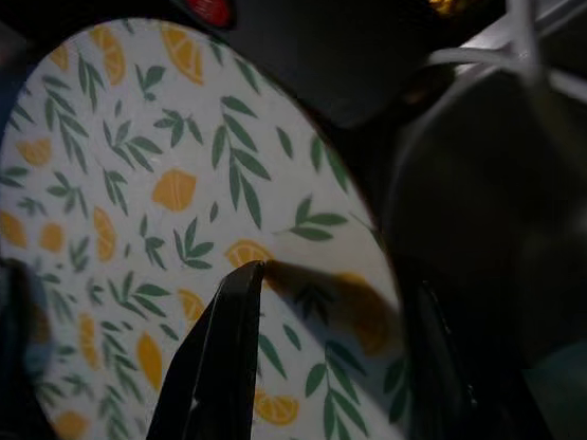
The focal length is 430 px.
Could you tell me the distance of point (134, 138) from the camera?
0.440ft

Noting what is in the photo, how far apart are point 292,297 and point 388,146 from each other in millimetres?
276

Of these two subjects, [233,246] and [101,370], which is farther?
[101,370]

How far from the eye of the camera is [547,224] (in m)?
0.378

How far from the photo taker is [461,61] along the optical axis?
12.52 inches

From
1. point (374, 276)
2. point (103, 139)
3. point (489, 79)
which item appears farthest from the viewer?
point (489, 79)

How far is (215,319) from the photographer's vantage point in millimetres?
83

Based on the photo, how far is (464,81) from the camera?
32.0cm

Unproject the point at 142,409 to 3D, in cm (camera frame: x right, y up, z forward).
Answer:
(-5.3, -6.7, 15.2)

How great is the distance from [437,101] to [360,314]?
27.5 cm

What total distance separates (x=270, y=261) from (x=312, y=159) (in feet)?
0.103

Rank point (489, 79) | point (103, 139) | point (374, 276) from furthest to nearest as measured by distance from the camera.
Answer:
point (489, 79), point (103, 139), point (374, 276)

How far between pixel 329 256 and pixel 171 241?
54 millimetres

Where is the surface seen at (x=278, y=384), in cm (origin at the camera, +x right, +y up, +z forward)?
(-0.4, -4.5, 11.8)

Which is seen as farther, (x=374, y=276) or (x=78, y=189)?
(x=78, y=189)

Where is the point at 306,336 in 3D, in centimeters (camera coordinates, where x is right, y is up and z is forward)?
(0.3, -3.1, 11.5)

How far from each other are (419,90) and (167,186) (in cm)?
28.0

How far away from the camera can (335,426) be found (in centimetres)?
12.6

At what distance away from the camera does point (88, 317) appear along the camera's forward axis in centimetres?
17.6

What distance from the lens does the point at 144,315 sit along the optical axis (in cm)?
15.4

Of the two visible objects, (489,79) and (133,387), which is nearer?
(133,387)

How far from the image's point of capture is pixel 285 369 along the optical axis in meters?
0.116

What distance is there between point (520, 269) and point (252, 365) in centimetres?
36.3
